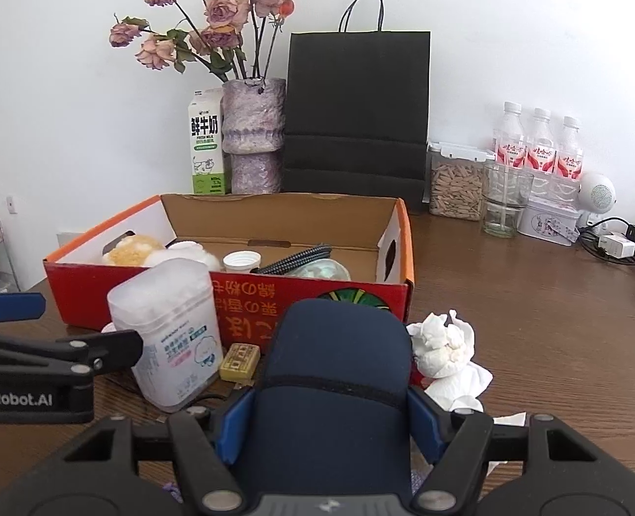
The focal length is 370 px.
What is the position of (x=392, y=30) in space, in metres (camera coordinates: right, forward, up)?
(0.142, 0.616, 0.461)

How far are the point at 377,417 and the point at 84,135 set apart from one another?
1204 millimetres

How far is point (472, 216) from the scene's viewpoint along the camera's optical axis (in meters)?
0.61

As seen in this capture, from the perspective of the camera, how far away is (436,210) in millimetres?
628

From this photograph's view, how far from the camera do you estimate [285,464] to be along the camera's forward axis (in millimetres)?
101

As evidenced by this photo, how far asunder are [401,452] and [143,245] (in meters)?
0.32

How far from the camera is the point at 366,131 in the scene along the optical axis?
0.61 m

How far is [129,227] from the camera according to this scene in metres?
0.41

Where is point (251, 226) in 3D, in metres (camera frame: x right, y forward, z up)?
(-0.088, 0.482, 0.043)

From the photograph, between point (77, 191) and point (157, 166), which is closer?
point (157, 166)

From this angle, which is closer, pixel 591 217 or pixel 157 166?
pixel 591 217

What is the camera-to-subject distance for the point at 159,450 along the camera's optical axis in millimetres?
78

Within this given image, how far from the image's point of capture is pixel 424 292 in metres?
0.37

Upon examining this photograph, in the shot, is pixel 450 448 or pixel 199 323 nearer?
pixel 450 448

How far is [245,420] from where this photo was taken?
0.377 feet

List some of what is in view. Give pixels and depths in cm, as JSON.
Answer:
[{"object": "brown table", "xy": [576, 345], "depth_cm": 27.6}]

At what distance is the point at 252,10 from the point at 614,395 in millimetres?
717

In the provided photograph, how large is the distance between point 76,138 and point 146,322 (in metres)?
1.11
